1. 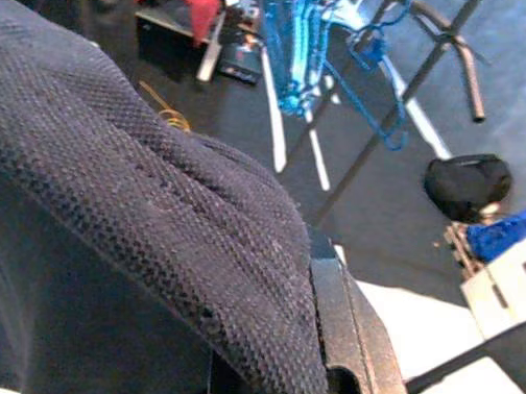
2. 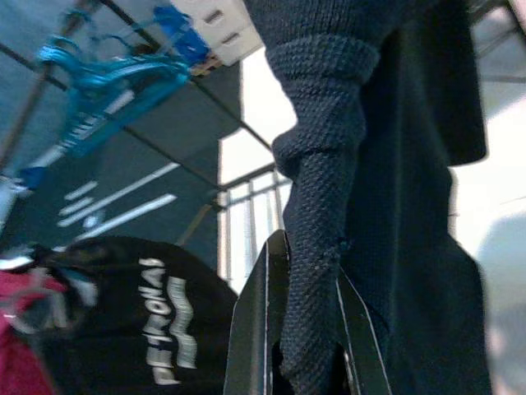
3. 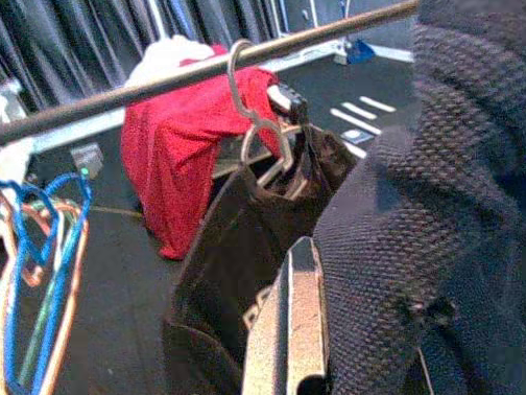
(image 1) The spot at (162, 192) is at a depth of 6.3 centimeters.
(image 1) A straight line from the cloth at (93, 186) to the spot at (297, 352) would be 3.8 centimeters long.
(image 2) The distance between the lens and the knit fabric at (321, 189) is 6.7 centimeters.
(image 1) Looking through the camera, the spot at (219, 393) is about 6.3 centimeters away.
